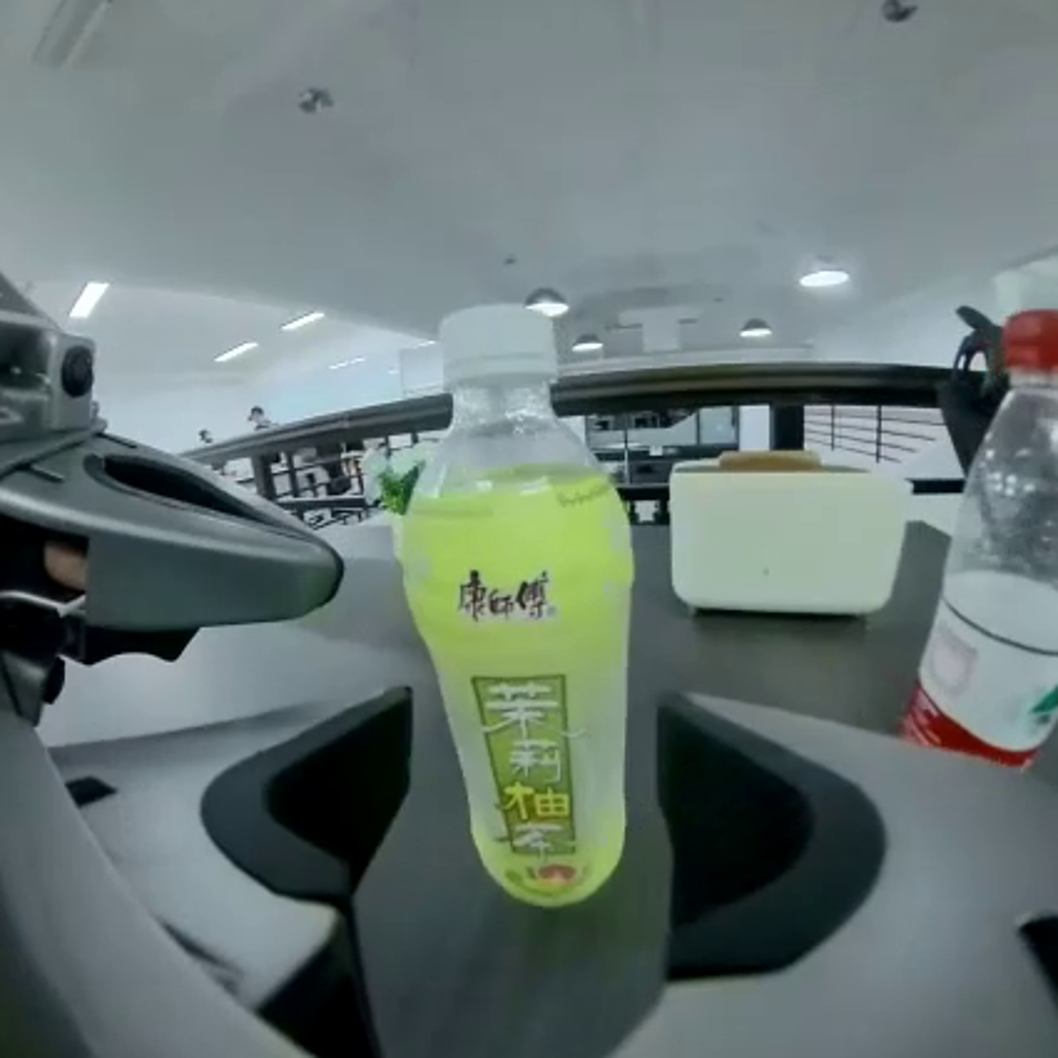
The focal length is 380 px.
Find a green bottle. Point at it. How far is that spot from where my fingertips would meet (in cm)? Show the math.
Where the fingertips would meet: at (516, 687), depth: about 10.7 cm
Green bottle: at (519, 668), depth: about 10.0 cm
Forward = object depth - fingertip depth = 10.0 - 10.7 = -0.7 cm
Right of the fingertips: about 0.1 cm
Down from the fingertips: about -0.9 cm
Straight-line distance = sqrt(forward^2 + right^2 + down^2) = sqrt((-0.7)^2 + 0.1^2 + (-0.9)^2) = 1.1 cm
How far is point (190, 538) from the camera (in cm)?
7.7
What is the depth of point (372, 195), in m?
2.289
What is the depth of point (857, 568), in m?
0.261
